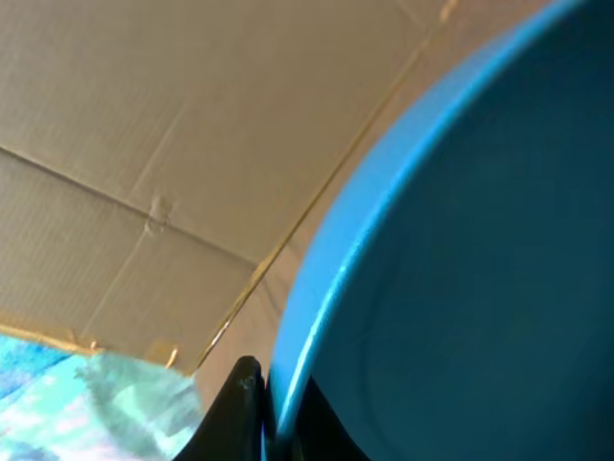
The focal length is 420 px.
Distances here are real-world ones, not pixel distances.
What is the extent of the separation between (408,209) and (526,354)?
0.078 metres

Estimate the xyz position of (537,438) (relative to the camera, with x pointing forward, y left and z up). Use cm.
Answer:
(15.4, -8.2, -7.4)

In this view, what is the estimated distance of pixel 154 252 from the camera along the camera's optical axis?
53.0 cm

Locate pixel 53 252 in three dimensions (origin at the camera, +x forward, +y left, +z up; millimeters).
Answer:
(474, 306, -27)

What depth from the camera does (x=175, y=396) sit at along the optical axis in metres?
0.676

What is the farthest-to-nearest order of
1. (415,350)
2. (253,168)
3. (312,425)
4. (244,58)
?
1. (253,168)
2. (244,58)
3. (415,350)
4. (312,425)

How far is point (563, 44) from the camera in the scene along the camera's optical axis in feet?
0.326

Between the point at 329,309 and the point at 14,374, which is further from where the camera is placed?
the point at 14,374

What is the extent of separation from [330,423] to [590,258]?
4.65 inches

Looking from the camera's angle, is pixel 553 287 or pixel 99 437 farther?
pixel 99 437

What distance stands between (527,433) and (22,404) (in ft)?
2.199

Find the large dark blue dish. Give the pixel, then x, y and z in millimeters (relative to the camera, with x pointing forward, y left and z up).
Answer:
[498,256], at (129, -56, -8)

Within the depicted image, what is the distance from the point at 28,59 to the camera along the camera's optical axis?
37.7 cm

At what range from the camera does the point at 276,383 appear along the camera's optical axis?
0.237 feet

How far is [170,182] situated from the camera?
1.624ft

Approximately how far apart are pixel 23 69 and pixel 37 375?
16.67 inches

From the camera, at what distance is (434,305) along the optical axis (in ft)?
0.420

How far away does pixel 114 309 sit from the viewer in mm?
546
